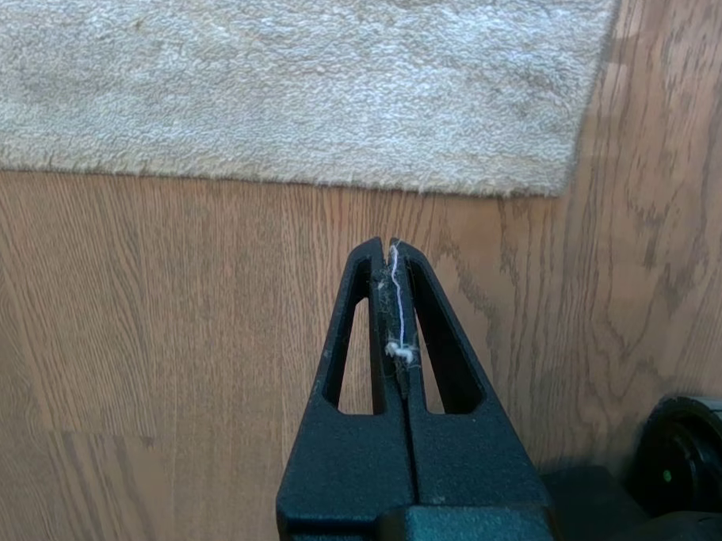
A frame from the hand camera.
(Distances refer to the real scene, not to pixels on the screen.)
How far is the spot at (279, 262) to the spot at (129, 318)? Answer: roughly 0.157 m
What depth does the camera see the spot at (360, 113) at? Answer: roughly 0.396 m
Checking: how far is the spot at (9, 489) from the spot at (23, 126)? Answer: roughly 0.431 m
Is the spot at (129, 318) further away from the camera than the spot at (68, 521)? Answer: no
